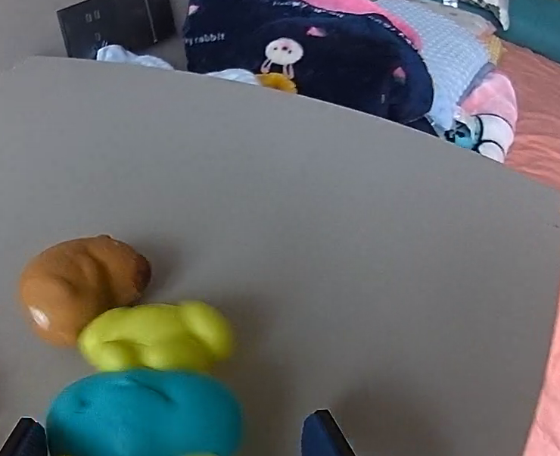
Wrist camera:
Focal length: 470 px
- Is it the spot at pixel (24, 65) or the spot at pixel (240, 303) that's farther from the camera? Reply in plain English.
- The spot at pixel (24, 65), I'd say.
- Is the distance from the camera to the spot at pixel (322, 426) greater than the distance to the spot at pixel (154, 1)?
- no
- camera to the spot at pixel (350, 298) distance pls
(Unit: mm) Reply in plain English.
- The camera is 170 mm from the spot at pixel (350, 298).
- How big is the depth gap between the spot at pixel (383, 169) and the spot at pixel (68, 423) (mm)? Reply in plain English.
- About 140 mm further away.
